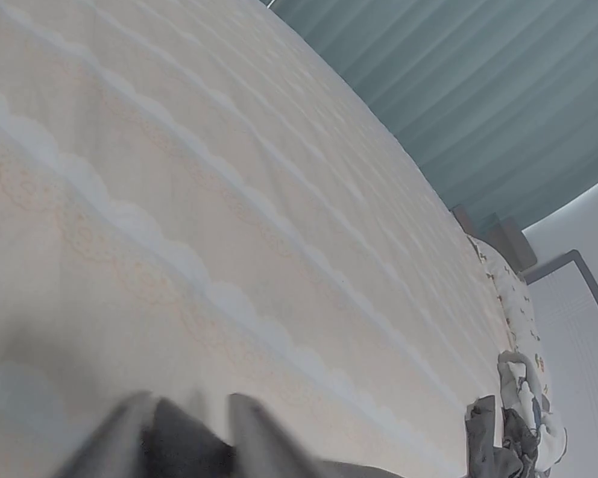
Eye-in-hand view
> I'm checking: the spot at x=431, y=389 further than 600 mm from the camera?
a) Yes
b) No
b
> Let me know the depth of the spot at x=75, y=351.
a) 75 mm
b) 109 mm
a
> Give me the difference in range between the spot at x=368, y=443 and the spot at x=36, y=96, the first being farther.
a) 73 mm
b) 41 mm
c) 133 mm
a
